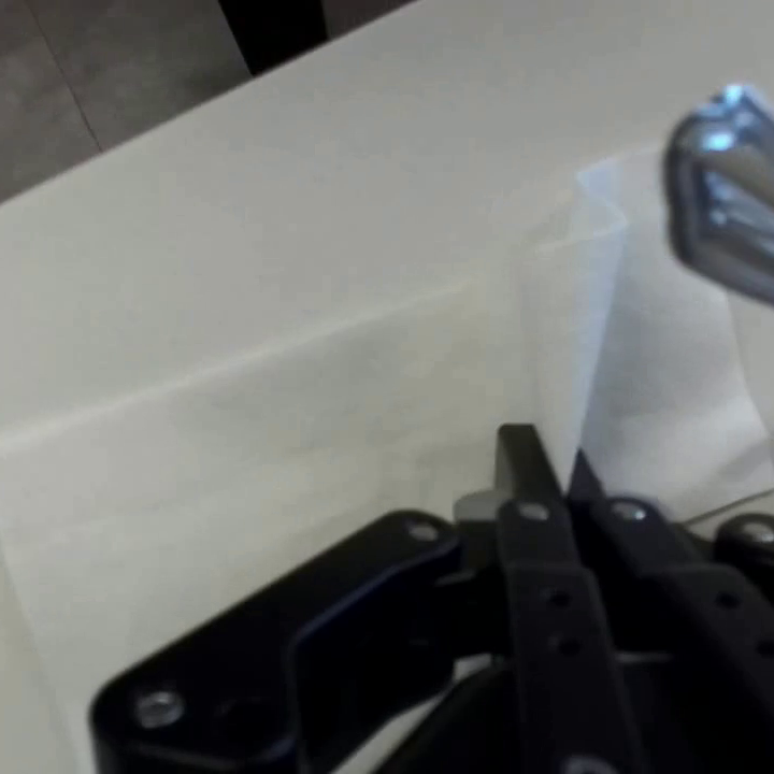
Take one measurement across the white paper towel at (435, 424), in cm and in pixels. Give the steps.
Actual span ≈ 17.2 cm
Edge pixels: (17, 591), (727, 309)
Apparent span = √((727 - 17)² + (591 - 309)²) = 764 px
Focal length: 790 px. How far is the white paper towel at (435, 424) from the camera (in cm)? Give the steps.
Depth = focal length · actual span / apparent span = 790 · 17.2 / 764 = 17.8 cm
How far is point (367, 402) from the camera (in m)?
0.18
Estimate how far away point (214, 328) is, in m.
0.18
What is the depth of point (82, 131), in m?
1.15
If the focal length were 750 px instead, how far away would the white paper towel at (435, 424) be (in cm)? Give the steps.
Depth = focal length · actual span / apparent span = 750 · 17.2 / 764 = 16.9 cm
